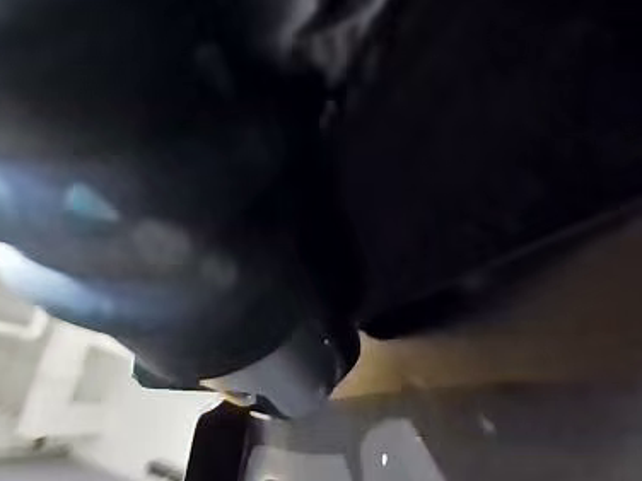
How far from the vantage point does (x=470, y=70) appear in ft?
0.267

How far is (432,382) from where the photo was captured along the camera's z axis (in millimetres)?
100

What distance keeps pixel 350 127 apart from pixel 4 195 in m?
0.043

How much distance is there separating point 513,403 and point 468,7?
6.4 cm

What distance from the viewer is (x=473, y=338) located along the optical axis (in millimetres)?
97

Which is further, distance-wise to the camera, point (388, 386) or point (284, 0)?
point (388, 386)

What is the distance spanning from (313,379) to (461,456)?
0.125 ft

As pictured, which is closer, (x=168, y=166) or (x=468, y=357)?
(x=168, y=166)

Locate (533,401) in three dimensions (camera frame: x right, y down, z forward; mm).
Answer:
(37, 28, 83)

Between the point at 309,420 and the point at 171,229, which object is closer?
the point at 171,229

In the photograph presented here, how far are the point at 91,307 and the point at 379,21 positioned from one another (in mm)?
48

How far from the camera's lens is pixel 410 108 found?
82mm

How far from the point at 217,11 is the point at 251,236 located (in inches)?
0.90

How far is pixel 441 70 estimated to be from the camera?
7.9cm

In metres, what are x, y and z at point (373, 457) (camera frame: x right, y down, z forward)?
(0.010, 0.045, 0.102)

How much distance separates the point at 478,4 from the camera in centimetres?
7.3

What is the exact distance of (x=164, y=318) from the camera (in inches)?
2.49

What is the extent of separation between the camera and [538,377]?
0.281 feet

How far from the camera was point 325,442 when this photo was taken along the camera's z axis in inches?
4.21

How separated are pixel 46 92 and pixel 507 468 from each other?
0.083 meters

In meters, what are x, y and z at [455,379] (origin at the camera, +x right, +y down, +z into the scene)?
(0.027, 0.028, 0.099)
